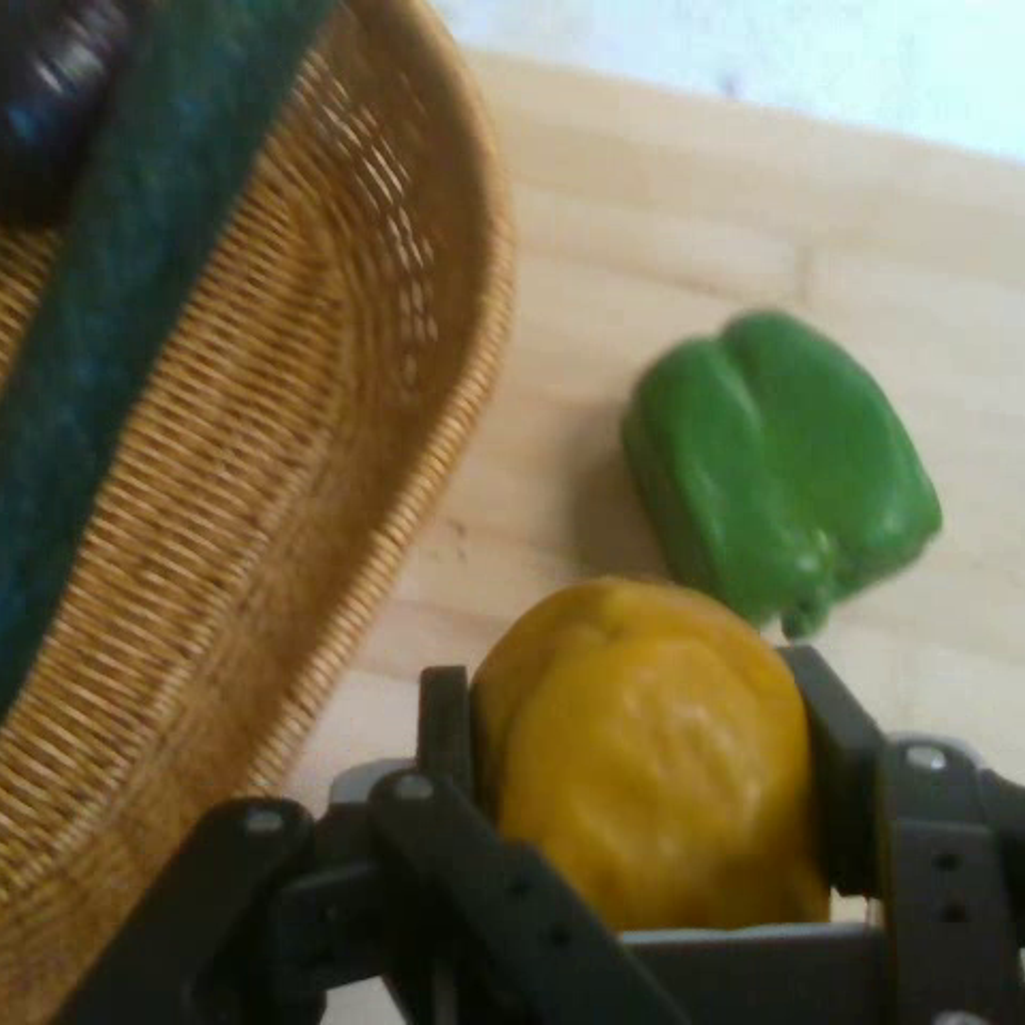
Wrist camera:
> Seen from the camera, does the yellow pepper located at x=654, y=752 appear closer or farther than the green pepper located at x=778, y=470?
closer
> Which horizontal direction does the eggplant take toward the yellow pepper located at x=654, y=752 in this image, right or left?
right
> left or right: which way does the green pepper located at x=778, y=470 go to reach the basket located at x=321, y=428?
left
> Which horizontal direction in the frame leads the cucumber to the yellow pepper located at x=654, y=752?
right
